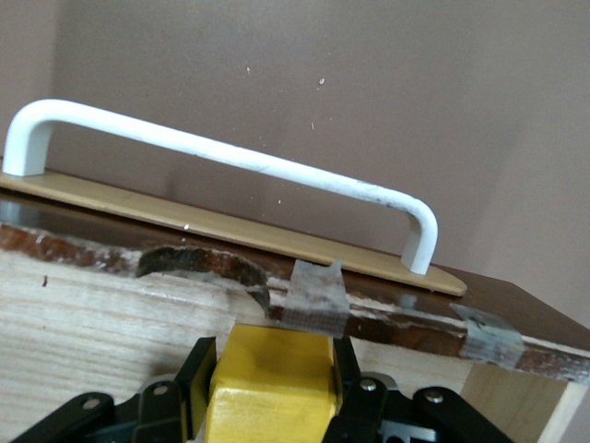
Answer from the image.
> Need depth of the handle seen at (230, 159) from the camera.
0.126 m.
> For this image, determine the depth of the block seen at (272, 375).
0.140 m.
> Please report the distance between the lens and the point at (210, 116).
0.267 m.
> What's the range from the camera to the point at (131, 353)?
0.177 m.
> What is the distance between the camera and the point at (21, 274)?
0.162 m.
